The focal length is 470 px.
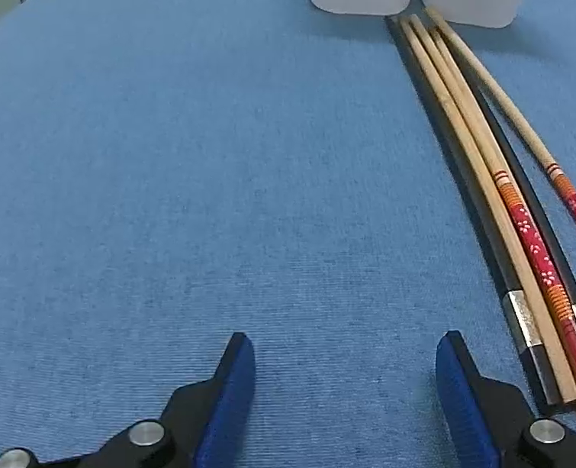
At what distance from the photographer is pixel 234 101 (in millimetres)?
208

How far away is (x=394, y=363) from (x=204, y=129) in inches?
4.87

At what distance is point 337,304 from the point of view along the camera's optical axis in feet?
0.47

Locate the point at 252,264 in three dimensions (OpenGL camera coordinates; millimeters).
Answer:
(-12, -10, -151)

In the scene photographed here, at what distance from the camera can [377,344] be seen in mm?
133

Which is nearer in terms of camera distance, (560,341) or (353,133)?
(560,341)

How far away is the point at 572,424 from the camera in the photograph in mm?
114

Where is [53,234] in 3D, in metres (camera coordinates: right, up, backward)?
(-0.088, -0.001, -0.159)

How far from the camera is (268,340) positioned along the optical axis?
0.14 m

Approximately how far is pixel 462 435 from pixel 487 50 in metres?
0.24

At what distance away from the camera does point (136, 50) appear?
0.24 meters

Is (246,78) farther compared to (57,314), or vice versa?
(246,78)

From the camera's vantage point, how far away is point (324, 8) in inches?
10.65

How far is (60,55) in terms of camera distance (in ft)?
0.80

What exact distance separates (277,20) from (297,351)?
8.20 inches

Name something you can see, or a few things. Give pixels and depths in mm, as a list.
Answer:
- tabletop (117,176): 177 mm

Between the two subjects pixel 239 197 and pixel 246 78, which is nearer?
pixel 239 197

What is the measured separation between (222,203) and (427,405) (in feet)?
0.32
